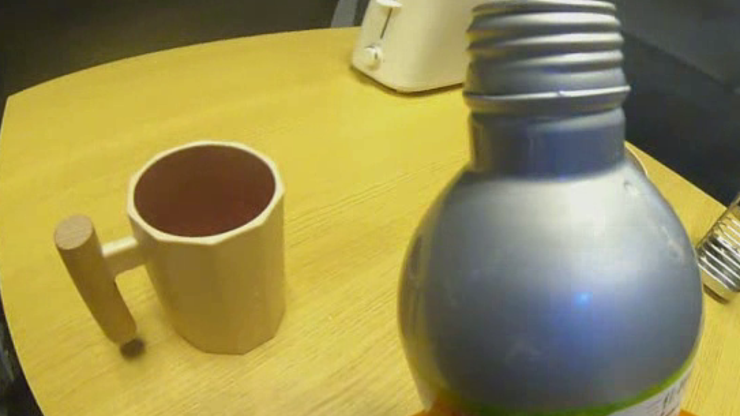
Prompt: distance camera the table at (303,108)
(Unit: centimeters)
Response: About 53.3 cm.

Prompt: distance camera the spot at (394,180)
(Unit: centimeters)
Response: About 43.0 cm.

Prompt: distance camera the spot at (342,358)
(Unit: centimeters)
Response: About 25.9 cm.

